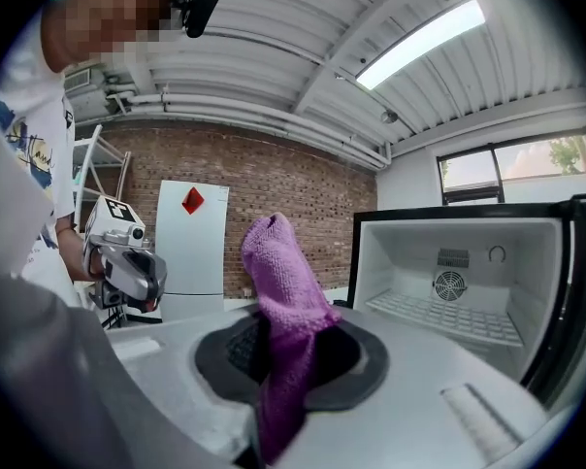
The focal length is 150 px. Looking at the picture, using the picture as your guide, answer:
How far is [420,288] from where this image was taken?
1.033 ft

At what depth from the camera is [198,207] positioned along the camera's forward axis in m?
0.925

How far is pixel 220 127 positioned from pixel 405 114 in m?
2.385

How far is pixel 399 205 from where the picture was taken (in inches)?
84.37

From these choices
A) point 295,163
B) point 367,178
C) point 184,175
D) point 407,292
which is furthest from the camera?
point 367,178

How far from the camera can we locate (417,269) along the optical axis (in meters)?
0.331

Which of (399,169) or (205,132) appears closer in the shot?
(205,132)

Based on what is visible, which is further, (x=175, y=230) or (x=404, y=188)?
(x=404, y=188)

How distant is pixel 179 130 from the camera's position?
1.240 m

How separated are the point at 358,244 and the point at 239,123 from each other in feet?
6.238

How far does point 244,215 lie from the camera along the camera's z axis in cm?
163.4

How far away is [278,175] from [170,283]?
63.16 inches

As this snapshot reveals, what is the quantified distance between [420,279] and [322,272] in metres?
1.809

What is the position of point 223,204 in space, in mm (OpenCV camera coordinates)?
(-515, -223, 1013)

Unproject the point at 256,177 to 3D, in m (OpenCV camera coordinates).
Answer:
(-0.438, -0.691, 1.664)

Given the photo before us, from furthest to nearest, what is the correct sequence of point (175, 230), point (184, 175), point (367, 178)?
point (367, 178), point (184, 175), point (175, 230)

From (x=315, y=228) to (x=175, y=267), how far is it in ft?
5.422

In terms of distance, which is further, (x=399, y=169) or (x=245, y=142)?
(x=399, y=169)

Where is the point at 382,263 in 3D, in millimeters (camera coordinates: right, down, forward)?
(243, 80, 358)

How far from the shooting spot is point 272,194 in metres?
1.747

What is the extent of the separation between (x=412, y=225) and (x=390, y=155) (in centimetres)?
264.8

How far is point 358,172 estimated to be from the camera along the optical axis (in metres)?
2.312

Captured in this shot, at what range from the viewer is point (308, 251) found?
197.0cm
